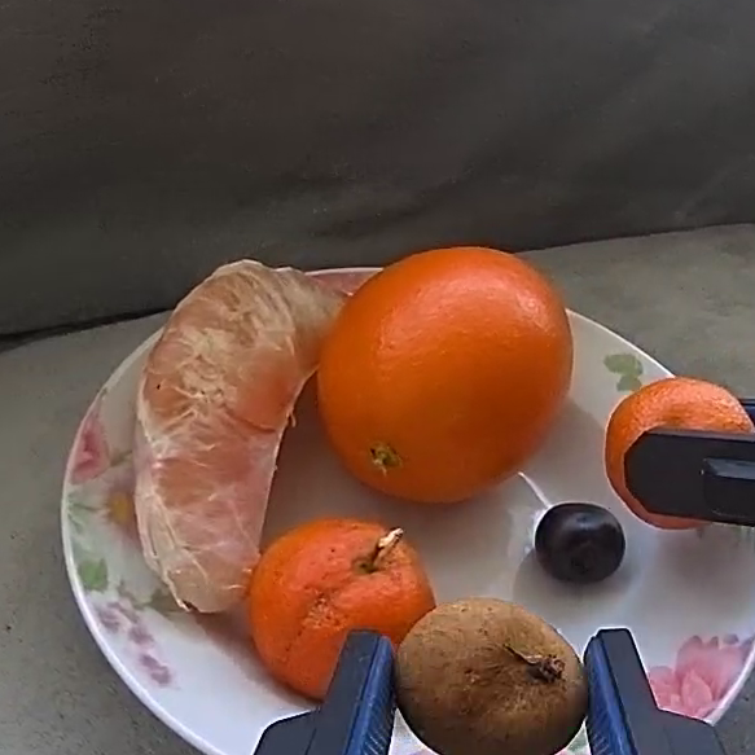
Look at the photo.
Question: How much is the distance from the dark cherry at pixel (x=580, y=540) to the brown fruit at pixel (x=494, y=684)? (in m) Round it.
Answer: Roughly 0.10 metres.

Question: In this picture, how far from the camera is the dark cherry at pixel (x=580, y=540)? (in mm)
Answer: Roughly 203 millimetres from the viewpoint.

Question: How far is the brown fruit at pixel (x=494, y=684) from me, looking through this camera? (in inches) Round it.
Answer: The brown fruit at pixel (x=494, y=684) sits about 4 inches away.

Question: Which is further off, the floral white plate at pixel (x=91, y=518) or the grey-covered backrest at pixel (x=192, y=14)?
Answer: Farther: the grey-covered backrest

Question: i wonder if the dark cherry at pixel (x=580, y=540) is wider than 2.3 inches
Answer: Nope.

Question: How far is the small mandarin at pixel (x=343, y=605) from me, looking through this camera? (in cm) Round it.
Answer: About 16 centimetres from the camera.

